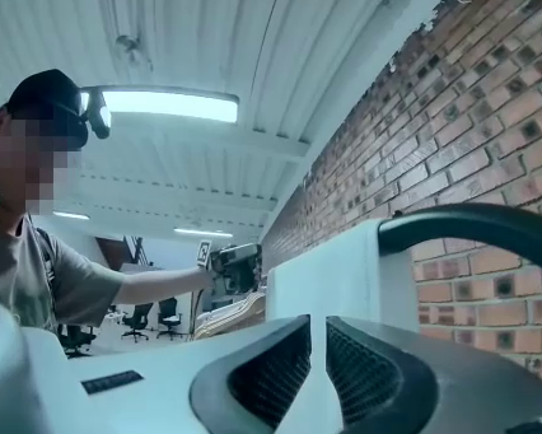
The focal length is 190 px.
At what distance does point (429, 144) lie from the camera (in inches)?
17.43

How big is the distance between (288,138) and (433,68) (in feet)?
5.106

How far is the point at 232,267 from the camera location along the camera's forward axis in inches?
17.84

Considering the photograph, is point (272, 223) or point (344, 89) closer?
point (344, 89)

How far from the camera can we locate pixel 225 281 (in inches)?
18.00

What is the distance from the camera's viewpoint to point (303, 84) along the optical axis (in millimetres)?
1297

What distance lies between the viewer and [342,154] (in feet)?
3.318

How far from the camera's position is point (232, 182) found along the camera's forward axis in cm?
286.8

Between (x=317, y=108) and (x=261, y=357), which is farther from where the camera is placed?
(x=317, y=108)

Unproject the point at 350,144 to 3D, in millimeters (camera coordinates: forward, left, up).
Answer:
(939, -417, 399)

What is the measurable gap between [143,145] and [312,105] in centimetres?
198.3

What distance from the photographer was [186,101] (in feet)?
3.494

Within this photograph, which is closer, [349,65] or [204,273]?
[204,273]

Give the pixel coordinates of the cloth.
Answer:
(322, 270)

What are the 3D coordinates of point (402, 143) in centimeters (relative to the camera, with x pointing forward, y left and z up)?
(55.9, -46.0, 27.4)

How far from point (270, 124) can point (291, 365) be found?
191.3 centimetres

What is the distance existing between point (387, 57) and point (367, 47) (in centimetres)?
45.4

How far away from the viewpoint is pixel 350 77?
115.7 cm
